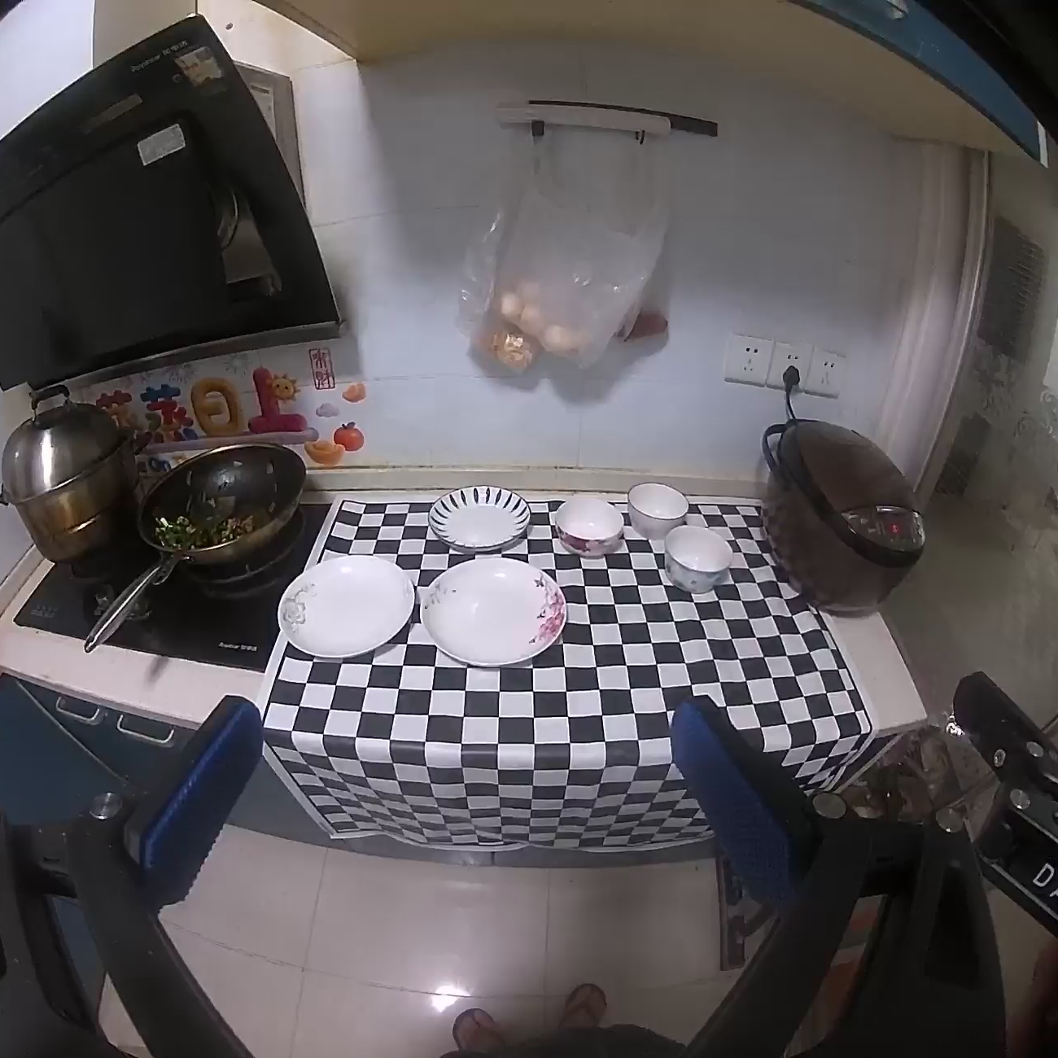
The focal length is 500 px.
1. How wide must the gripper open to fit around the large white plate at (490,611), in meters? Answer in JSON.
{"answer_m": 0.229}
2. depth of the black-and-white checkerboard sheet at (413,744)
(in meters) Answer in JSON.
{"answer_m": 0.637}
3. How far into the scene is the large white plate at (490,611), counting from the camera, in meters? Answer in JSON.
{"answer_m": 0.807}
